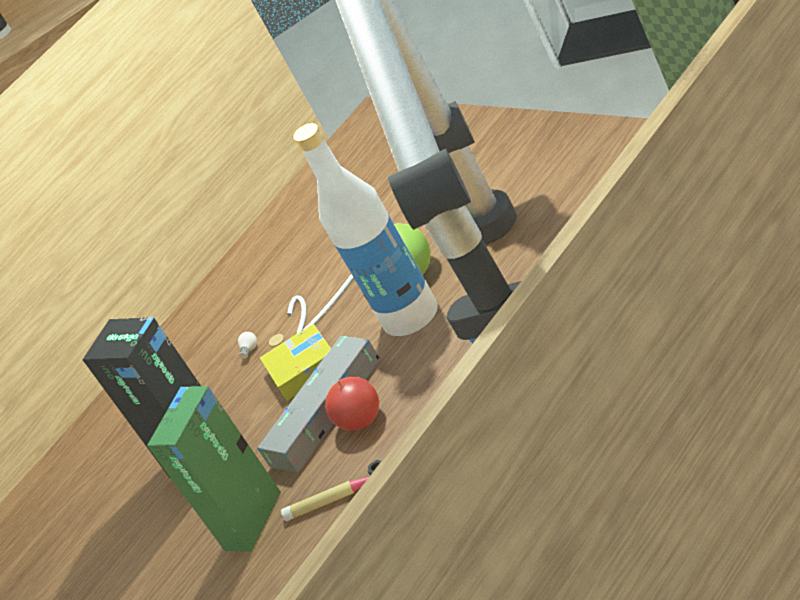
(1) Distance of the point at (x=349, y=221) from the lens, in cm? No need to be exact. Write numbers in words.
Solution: Two hundred eight centimetres
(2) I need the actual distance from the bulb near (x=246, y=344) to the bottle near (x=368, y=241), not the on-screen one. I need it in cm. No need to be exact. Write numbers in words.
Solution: Twenty-eight centimetres
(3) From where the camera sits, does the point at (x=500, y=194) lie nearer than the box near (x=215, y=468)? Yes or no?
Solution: No
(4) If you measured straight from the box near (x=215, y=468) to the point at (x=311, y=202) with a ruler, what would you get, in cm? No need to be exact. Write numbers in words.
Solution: Sixty-five centimetres
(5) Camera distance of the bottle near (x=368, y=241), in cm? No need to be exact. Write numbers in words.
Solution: Two hundred ten centimetres
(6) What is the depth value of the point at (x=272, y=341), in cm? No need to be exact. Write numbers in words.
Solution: Two hundred thirty centimetres
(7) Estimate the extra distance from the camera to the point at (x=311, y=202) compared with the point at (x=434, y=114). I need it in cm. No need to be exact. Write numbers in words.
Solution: Thirty-eight centimetres
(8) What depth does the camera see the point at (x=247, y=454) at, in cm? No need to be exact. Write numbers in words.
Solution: Two hundred one centimetres
